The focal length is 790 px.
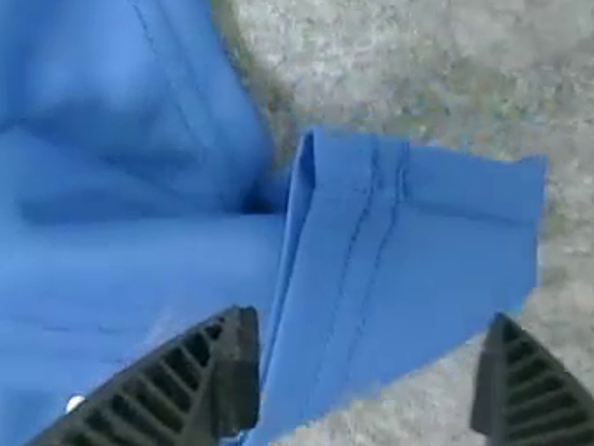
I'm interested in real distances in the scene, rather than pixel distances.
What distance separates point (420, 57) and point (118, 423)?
13.6 centimetres

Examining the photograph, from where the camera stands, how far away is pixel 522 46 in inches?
8.05

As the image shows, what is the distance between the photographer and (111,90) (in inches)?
7.86

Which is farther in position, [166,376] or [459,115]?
[459,115]

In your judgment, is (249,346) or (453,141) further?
(453,141)

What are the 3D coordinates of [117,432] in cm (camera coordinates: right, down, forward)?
(-2.2, 2.6, 9.9)

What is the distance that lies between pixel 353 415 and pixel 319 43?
9.9 centimetres

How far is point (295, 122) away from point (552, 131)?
6.7cm

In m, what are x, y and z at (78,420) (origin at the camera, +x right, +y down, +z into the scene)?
(-0.027, 0.024, 0.100)

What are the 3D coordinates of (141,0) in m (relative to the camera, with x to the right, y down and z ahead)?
(-0.039, -0.056, 0.198)

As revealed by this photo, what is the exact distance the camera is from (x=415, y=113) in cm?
20.6

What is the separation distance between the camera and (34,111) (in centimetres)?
19.8

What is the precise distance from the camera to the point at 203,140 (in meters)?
0.202

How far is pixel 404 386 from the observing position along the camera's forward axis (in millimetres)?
213

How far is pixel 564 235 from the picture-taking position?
0.209 m

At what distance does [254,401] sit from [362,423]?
0.330 ft

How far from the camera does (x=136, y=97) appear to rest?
200mm

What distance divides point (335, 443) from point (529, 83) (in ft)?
0.355

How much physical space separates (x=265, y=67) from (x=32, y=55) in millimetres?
57

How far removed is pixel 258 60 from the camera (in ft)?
0.673
